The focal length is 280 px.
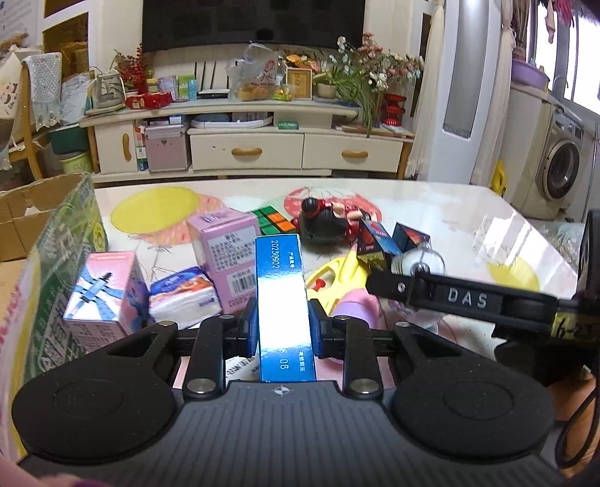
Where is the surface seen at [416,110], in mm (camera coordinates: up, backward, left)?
(689, -1263, -689)

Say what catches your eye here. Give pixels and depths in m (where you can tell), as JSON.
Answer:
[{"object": "yellow toy", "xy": [338, 276]}, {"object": "panda toy", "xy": [417, 262]}, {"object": "long blue box", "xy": [281, 292]}, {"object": "cardboard box", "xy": [55, 262], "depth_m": 0.172}, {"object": "pink carton", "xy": [108, 292], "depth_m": 0.171}, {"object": "doll", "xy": [327, 224], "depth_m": 0.293}]

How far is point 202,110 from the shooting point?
1124 mm

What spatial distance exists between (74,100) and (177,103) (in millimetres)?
657

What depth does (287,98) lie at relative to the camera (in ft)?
3.924

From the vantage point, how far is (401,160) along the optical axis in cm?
134.7

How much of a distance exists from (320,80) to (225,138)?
1.897 ft

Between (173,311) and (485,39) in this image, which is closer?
(173,311)

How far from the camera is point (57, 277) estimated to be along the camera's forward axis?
172mm

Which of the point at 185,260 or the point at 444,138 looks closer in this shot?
the point at 185,260

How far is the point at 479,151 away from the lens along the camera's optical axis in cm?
115.7

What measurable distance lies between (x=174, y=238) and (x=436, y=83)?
4.392ft

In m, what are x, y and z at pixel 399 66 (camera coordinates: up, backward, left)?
(0.907, -1.182, -0.590)

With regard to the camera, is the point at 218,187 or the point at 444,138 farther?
the point at 444,138

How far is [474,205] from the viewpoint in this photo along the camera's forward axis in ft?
1.469

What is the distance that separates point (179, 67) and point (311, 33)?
71.1cm

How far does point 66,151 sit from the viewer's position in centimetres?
112.1

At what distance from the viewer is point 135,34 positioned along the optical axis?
1.027 metres
